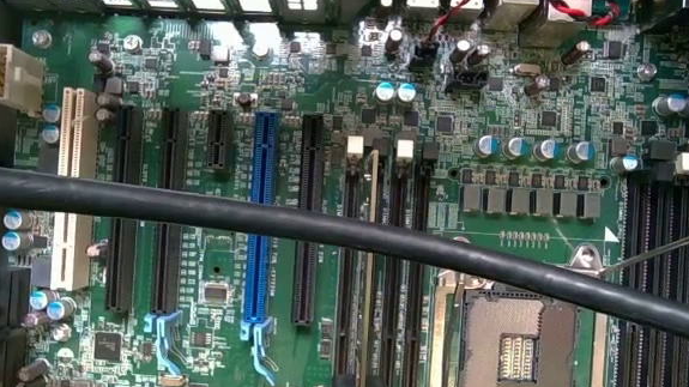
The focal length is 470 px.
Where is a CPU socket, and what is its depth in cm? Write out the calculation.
Pixel: (517, 351)
Edges: (462, 353), (573, 360)
Apparent size = sqrt((573 - 462)**2 + (360 - 353)**2) = 111 px
Physical size ~ 4.9 cm
Depth = focal length * physical size / apparent size = 470 * 4.9 / 111 = 20.7 cm
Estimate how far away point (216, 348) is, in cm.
21.1
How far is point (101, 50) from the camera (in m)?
0.21
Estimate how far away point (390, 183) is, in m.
0.21
